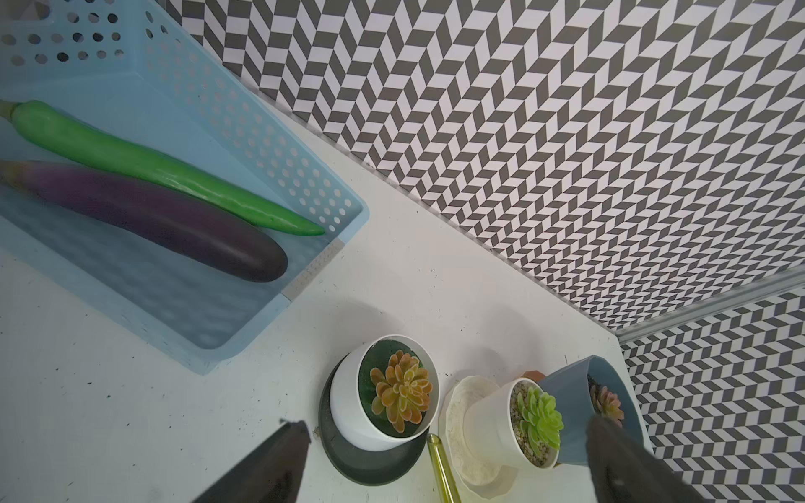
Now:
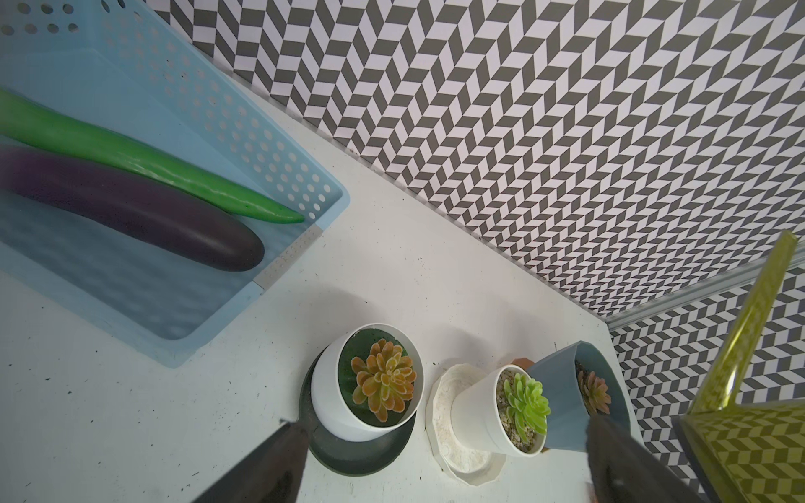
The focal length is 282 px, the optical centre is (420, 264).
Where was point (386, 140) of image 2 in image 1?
[402, 154]
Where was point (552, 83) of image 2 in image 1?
[565, 102]
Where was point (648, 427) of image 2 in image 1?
[660, 444]
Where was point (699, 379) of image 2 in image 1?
[712, 396]
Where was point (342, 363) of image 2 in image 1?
[362, 373]
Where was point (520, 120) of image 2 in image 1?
[533, 136]
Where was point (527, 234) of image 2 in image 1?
[538, 246]
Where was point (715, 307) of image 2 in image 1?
[728, 322]
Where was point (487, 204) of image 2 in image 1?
[498, 216]
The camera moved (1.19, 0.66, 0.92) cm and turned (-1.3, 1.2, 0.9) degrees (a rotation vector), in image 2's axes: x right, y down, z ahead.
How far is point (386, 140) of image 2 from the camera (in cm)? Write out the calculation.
In image 1: (402, 154)
Lens distortion: small
Without the rotation = (402, 154) rotated by (1.3, -1.2, -0.9) degrees = (394, 147)
Disparity in x = 394 - 386 = 8 px, too small to triangulate
Depth: about 47.9 cm
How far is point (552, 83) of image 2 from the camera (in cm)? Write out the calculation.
In image 1: (565, 102)
Lens distortion: small, but non-square pixels can throw off triangulation
Depth: about 41.2 cm
